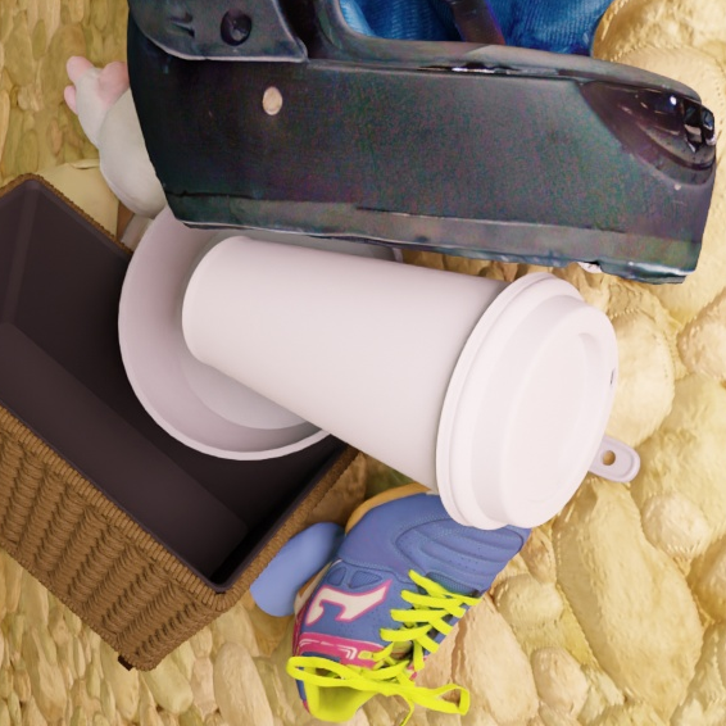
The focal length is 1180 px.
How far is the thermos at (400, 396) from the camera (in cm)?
63.8
